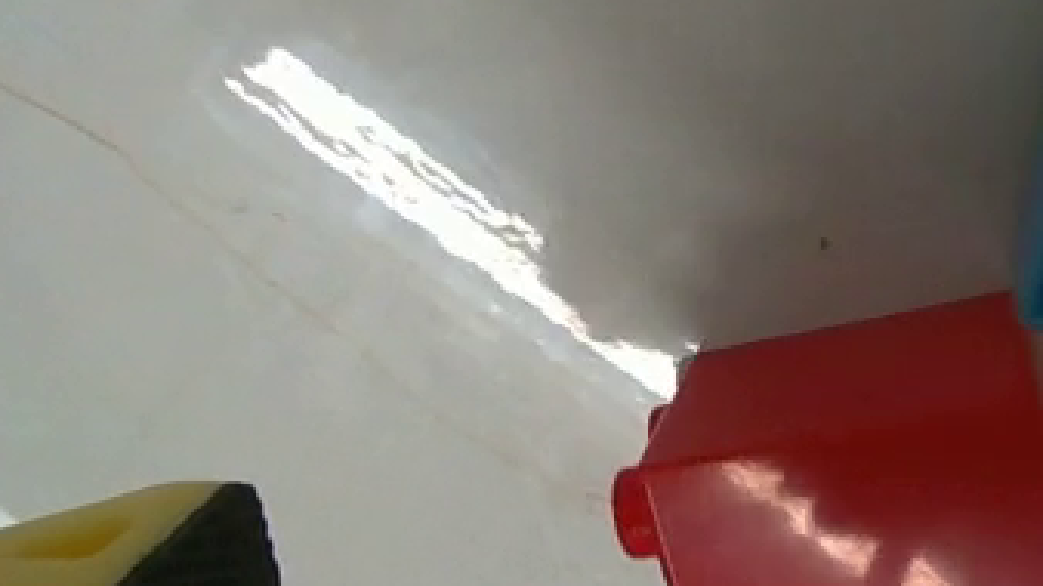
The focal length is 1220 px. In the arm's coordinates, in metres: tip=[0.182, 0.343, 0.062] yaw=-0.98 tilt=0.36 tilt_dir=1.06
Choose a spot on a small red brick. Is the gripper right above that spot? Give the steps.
Small red brick: pixel (868, 532)
Going straight down, the gripper lands at: (743, 446)
Offset right in the picture ≈ 0.012 m
Offset up in the picture ≈ -0.007 m
Picture right, in the arm's axes = (cos(yaw), sin(yaw)) = (cos(-0.98), sin(-0.98)) = (0.557, -0.830)
Picture up, in the arm's axes = (-sin(yaw), cos(yaw)) = (0.830, 0.557)
Move = offset right * picture right + offset up * picture up = 0.012 * (0.557, -0.830) + (-0.007) * (0.830, 0.557) = (0.001, -0.014) m
New position = tip + move = (0.182, 0.343) + (0.001, -0.014) = (0.183, 0.329) m
Length of the move = sqrt(0.001^2 + (-0.014)^2) = 0.014 m
Lined up (within 0.02 m)? 0.014 < 0.02, so yes
